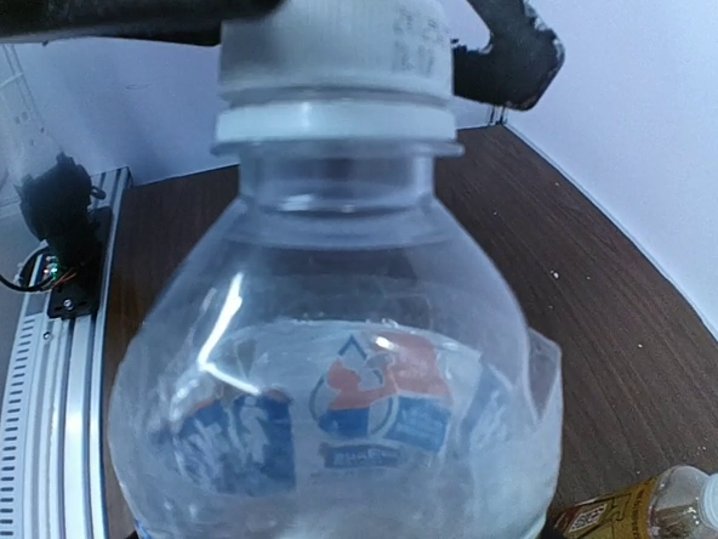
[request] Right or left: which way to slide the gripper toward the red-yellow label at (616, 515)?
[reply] right
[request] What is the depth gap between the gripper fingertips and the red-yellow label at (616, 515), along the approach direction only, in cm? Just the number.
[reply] 2.9
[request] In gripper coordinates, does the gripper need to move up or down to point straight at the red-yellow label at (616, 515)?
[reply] down
